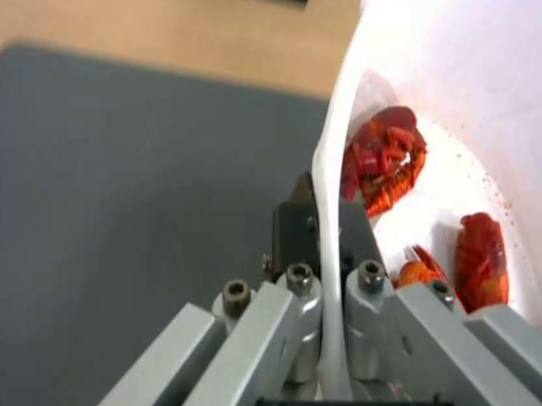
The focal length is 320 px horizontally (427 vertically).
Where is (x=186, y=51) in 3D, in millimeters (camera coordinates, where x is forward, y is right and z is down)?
(406, -108, -146)

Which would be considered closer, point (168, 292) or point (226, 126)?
point (168, 292)

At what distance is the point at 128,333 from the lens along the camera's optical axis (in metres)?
0.265

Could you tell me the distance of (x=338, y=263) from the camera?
0.105 metres

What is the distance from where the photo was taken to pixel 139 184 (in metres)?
0.319

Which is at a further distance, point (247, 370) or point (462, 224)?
point (462, 224)

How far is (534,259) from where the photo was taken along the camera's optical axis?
0.208 metres

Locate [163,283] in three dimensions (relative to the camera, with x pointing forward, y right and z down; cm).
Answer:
(28.7, -9.6, 5.4)

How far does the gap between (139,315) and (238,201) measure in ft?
0.407

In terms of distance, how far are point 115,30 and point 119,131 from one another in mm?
123

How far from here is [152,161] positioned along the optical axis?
33.1 centimetres

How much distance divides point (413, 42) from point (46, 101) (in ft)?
1.152

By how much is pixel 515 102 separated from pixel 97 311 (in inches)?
13.15

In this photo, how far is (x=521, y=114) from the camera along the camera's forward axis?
0.649 feet

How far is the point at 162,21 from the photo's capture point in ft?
1.375

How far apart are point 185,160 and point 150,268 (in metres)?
0.096

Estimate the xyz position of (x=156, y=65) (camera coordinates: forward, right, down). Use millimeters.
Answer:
(384, -139, -126)

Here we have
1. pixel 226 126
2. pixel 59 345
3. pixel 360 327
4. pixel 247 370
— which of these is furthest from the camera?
pixel 226 126

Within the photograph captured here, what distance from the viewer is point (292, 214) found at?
0.125 m

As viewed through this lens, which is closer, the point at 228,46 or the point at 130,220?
the point at 130,220

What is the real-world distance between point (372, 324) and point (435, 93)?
6.63 inches

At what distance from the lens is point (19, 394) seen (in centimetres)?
23.4

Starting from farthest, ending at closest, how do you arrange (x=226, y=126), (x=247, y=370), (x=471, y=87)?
(x=226, y=126) > (x=471, y=87) > (x=247, y=370)
